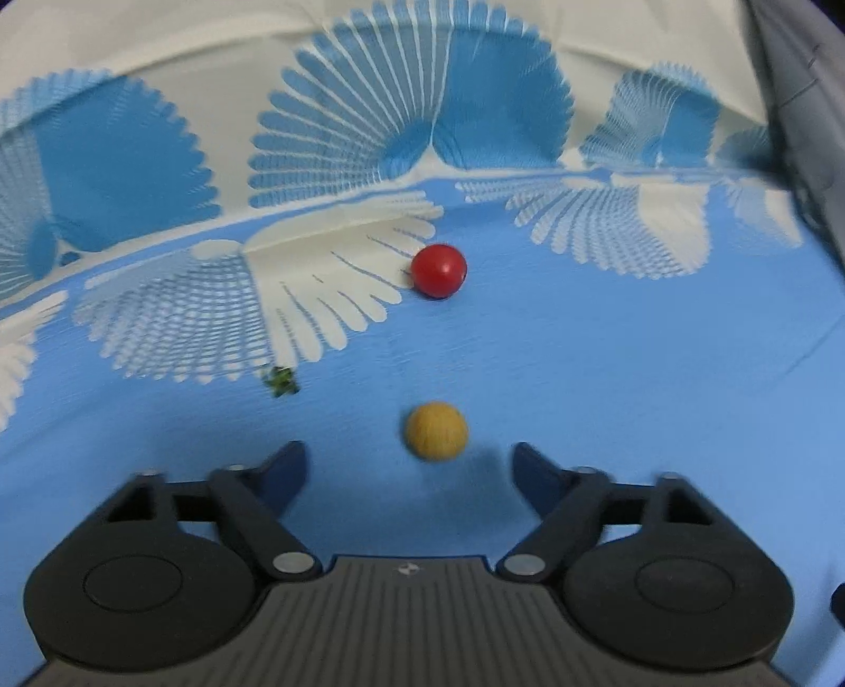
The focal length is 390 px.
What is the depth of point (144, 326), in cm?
20.1
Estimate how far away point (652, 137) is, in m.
0.328
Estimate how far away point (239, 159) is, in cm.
22.7
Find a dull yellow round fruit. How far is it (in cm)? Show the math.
Position in the image: (435, 428)
Edges: (405, 431), (468, 431)
Apparent span = 468 - 405 = 63 px
Real span ≈ 2.7 cm
Depth = focal length × real span / apparent span = 390 × 2.7 / 63 = 16.7 cm
